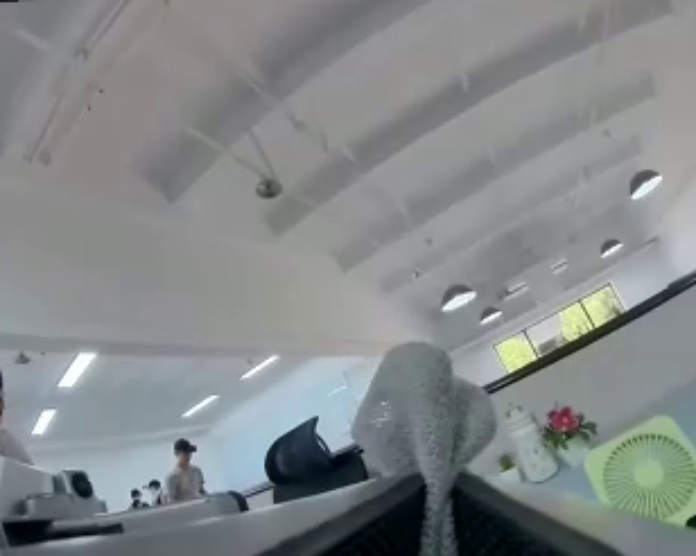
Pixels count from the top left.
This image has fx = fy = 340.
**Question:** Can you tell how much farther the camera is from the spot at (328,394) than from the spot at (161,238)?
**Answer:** roughly 2.44 metres

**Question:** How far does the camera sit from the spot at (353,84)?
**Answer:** roughly 2.84 metres

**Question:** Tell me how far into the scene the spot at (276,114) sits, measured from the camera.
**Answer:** roughly 2.74 metres

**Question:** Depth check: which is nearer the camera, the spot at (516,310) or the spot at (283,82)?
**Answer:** the spot at (283,82)

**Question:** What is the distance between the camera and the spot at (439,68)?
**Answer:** roughly 2.92 metres

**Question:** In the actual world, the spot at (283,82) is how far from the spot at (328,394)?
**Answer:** roughly 4.46 metres

